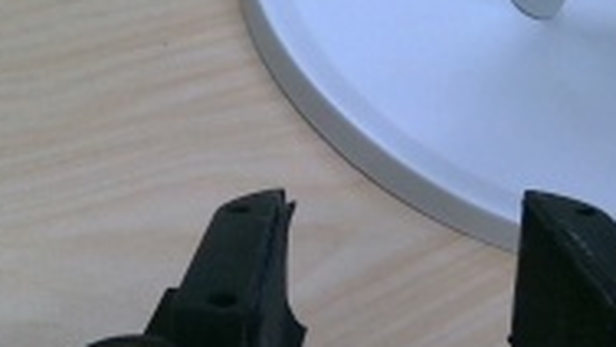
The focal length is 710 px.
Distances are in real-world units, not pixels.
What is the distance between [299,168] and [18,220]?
74mm

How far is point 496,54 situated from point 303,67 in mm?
70

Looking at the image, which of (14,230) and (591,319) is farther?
(14,230)

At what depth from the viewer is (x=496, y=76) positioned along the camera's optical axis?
23.1 centimetres

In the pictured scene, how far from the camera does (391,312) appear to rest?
0.593 feet

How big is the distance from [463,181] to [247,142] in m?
0.062

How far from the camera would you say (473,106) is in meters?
0.220

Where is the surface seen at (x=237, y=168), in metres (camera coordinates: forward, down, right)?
(0.197, -0.001, -0.019)

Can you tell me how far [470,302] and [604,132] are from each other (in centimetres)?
8.3

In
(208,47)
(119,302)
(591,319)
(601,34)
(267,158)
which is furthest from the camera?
(601,34)

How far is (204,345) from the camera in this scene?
0.078 meters

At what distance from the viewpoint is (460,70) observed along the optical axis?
9.02 inches

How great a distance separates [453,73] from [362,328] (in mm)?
93

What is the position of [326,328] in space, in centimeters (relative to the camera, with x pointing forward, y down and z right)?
(17.4, 3.9, 0.5)

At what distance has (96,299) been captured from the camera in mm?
165

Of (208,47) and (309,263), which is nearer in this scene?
(309,263)

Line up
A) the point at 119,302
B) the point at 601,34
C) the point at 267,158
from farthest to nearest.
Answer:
the point at 601,34 > the point at 267,158 > the point at 119,302

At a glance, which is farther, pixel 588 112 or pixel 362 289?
pixel 588 112

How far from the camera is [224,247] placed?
0.092 meters

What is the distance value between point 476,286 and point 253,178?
68mm

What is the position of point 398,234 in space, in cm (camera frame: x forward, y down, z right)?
(19.7, 1.7, 2.5)

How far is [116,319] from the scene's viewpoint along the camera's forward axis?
0.164m

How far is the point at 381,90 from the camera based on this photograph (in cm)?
21.5
